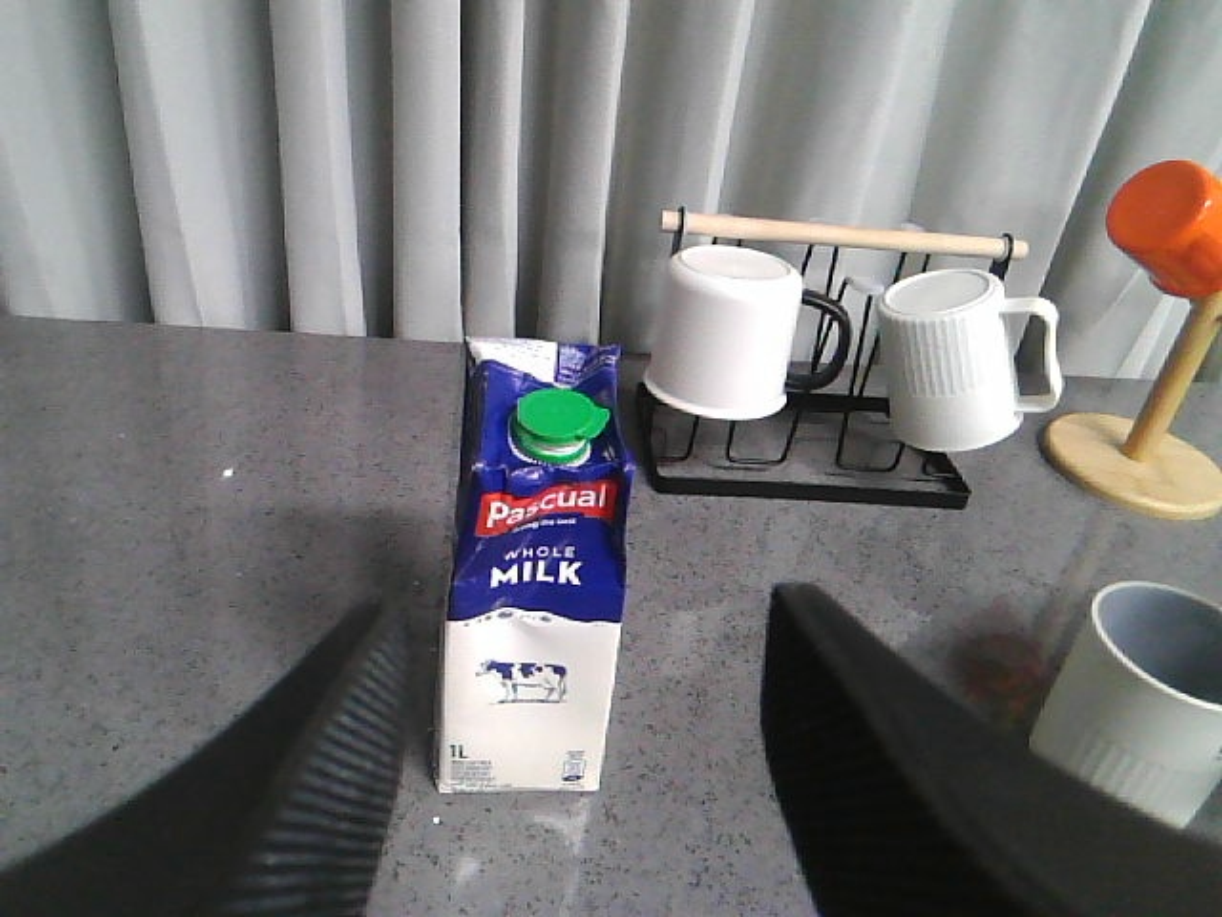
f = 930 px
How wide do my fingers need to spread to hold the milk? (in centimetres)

6.8

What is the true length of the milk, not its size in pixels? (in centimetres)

20.5

